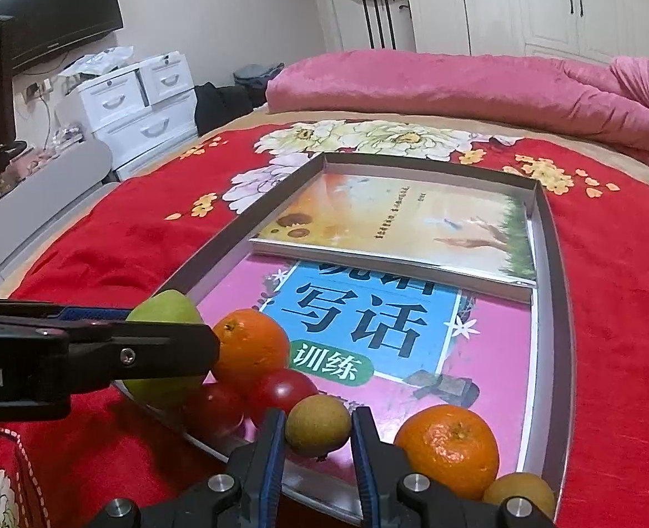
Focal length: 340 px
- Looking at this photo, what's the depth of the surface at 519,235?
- 23.1 centimeters
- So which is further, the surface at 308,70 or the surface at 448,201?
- The surface at 308,70
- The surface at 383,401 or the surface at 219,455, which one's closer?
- The surface at 219,455
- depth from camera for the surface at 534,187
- 27.1 centimeters
